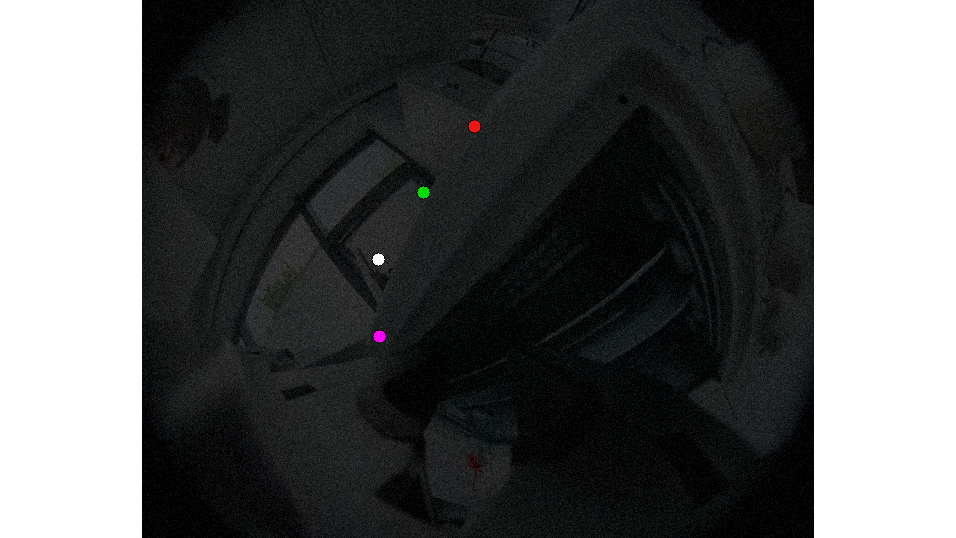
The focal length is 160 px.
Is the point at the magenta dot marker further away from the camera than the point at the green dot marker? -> No.
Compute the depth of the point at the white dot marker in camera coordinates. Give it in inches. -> Around 45.5 in.
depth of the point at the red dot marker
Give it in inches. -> Around 20.0 in.
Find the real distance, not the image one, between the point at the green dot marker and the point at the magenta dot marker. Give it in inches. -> Around 55.0 in.
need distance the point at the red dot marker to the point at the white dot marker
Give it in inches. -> Around 44.4 in.
